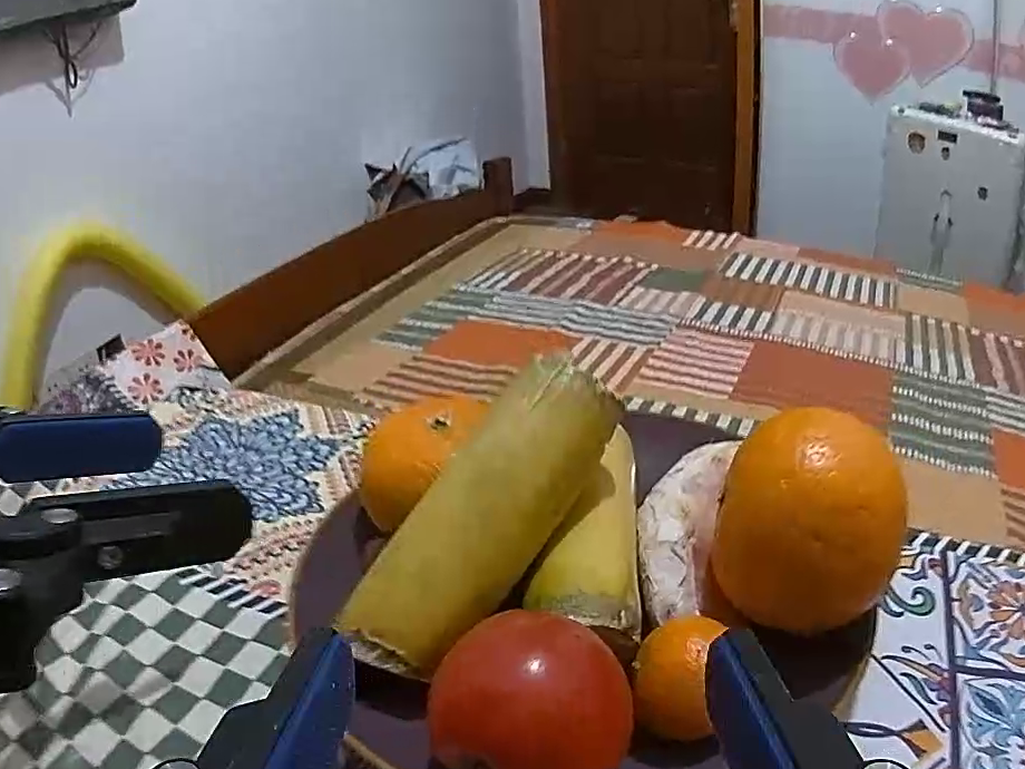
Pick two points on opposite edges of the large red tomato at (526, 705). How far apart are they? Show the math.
True size ≈ 4.8 cm
Endpoints: (436, 669), (627, 746)
Size in pixels = sqrt((627 - 436)^2 + (746 - 669)^2) = 206 px
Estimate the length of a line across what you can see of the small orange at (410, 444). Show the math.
True size ≈ 5.1 cm
Endpoints: (363, 505), (451, 394)
Size in pixels = sqrt((451 - 363)^2 + (505 - 394)^2) = 142 px
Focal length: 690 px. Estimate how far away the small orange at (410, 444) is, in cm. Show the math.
Depth = focal length * true size / size in pixels = 690 * 5.1 / 142 = 24.8 cm
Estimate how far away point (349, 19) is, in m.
1.589
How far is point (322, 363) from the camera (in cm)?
86.2
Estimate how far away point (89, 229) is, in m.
1.096
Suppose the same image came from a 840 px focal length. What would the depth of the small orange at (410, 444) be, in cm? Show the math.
Depth = focal length * true size / size in pixels = 840 * 5.1 / 142 = 30.2 cm
